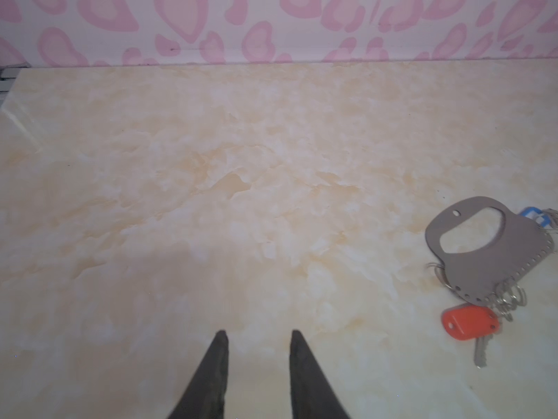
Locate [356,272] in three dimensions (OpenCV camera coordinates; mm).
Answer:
(71, 55, 227)

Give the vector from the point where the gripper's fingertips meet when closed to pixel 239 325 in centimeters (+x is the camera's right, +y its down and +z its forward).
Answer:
(-2.3, 3.7, 9.3)

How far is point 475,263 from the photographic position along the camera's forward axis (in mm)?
253

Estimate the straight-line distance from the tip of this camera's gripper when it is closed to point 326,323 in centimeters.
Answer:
12.3

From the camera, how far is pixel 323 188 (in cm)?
27.1

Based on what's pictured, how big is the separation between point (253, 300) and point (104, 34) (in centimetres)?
40.2

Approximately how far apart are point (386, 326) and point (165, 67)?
0.417 metres

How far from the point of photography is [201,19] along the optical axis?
13.25 inches

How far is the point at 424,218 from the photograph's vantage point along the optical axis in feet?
0.896

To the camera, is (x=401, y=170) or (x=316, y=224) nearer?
(x=316, y=224)

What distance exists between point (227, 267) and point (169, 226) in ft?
0.223

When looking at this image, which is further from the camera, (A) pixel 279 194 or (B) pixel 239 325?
(A) pixel 279 194

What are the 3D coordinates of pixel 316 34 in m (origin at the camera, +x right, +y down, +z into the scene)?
(0.061, -0.275, 0.401)

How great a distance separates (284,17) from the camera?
0.367 meters

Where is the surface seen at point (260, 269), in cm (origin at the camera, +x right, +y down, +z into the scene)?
(-1.8, 5.1, 21.2)

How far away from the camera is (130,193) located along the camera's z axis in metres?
0.228

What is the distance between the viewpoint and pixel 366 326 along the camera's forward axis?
0.673ft

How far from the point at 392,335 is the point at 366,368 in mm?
36

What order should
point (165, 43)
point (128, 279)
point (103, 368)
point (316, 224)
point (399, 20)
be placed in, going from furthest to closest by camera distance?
point (399, 20) → point (165, 43) → point (316, 224) → point (128, 279) → point (103, 368)

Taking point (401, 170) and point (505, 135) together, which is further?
point (505, 135)

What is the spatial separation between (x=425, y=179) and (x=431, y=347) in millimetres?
179

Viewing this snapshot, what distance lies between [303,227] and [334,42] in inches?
13.67

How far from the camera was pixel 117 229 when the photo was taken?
206 millimetres

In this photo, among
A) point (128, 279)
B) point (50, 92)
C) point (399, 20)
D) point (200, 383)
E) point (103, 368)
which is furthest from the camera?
point (399, 20)

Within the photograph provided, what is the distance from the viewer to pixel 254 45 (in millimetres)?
387

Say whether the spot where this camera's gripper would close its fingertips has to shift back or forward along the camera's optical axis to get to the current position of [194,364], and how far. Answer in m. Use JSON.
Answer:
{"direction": "forward", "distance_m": 0.075}

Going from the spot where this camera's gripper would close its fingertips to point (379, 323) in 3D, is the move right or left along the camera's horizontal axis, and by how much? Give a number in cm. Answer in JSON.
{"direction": "right", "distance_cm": 9.5}
